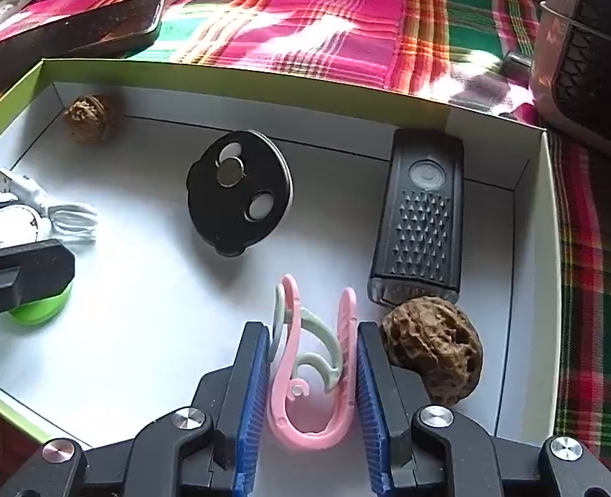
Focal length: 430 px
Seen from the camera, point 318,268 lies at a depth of 5.9 in.
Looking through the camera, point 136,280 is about 5.9 in away.
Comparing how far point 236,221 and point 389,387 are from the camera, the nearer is point 389,387.
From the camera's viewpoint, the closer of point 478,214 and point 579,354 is point 579,354.
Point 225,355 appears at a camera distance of 5.3 in.
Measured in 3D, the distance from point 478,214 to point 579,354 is 2.6 in.
